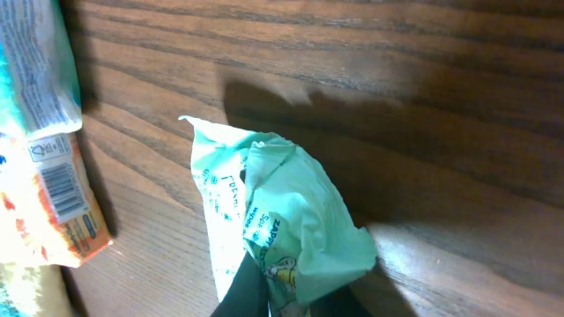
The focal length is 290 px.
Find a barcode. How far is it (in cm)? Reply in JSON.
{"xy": [69, 203], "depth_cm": 14.9}
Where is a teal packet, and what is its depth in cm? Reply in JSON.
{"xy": [277, 212], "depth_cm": 7.5}
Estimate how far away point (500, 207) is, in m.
0.076
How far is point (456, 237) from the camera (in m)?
0.084
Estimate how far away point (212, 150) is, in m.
0.101
